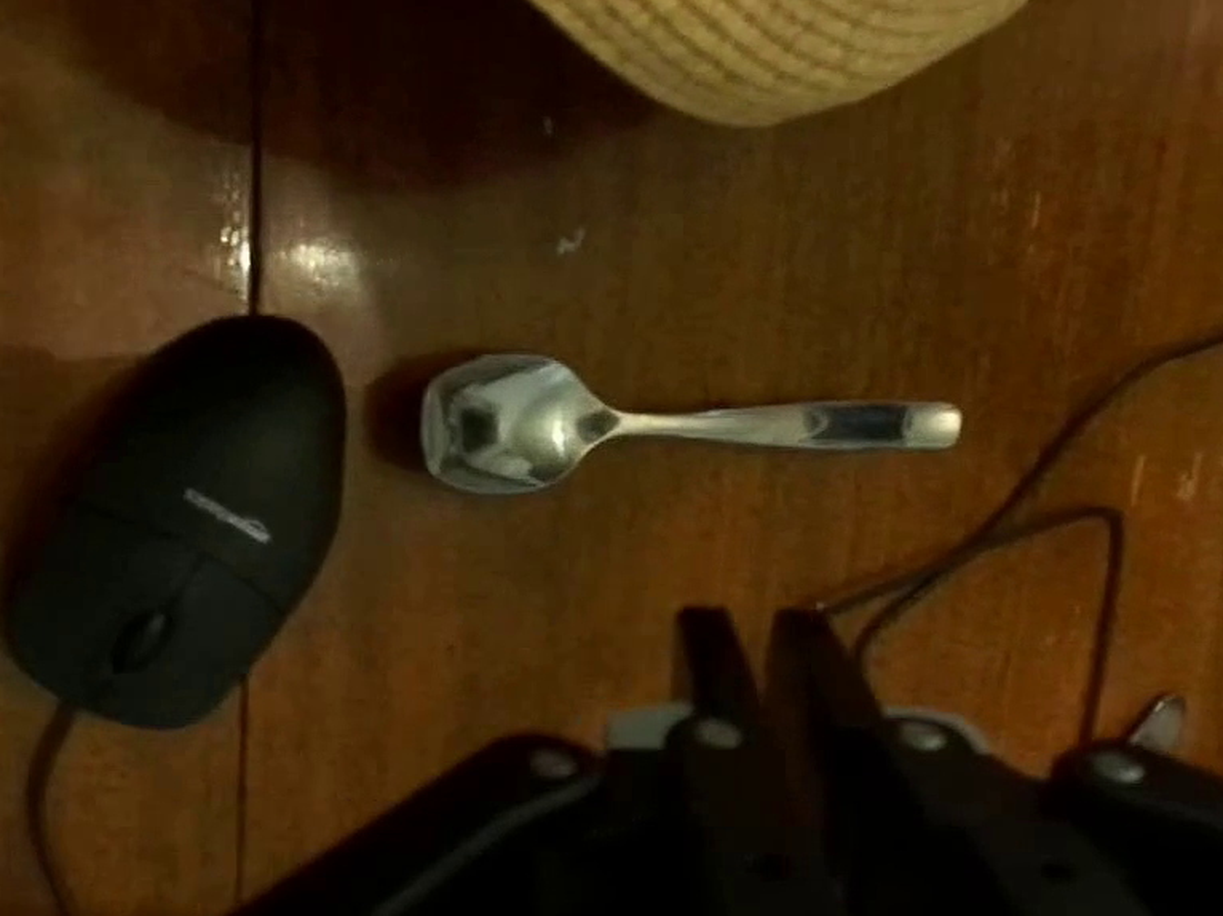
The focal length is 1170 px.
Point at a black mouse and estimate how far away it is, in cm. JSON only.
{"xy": [171, 560], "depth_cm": 27.1}
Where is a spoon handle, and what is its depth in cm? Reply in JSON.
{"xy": [803, 425], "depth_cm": 36.6}
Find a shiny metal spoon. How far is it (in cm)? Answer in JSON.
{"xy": [519, 420], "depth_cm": 30.6}
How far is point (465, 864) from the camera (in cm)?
10.4
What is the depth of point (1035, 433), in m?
0.439
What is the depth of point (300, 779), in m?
0.327
